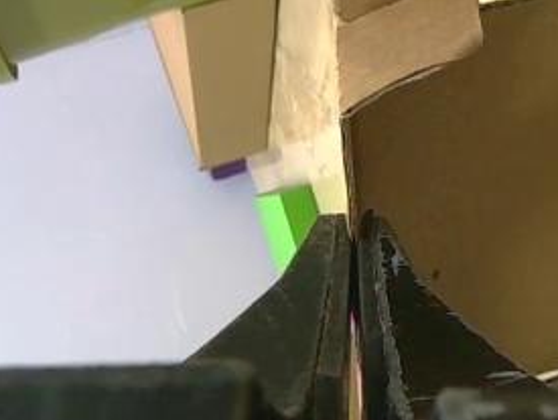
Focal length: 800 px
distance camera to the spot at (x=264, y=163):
758mm.
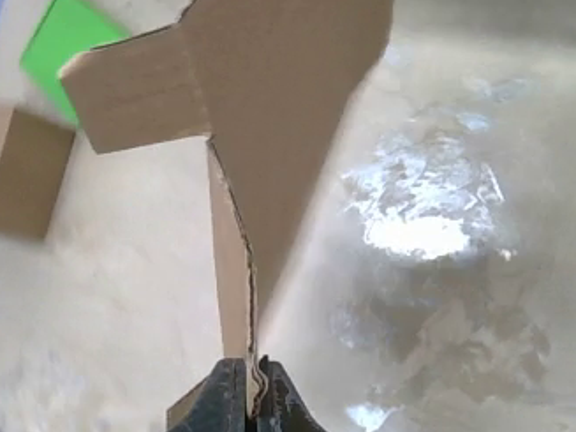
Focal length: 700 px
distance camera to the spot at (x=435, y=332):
363mm.
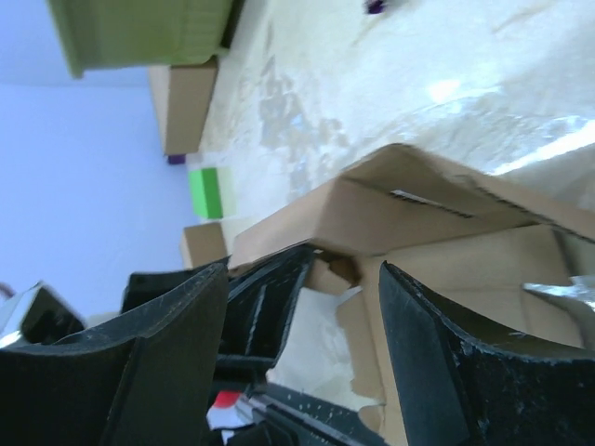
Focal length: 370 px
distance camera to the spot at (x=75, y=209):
768mm.
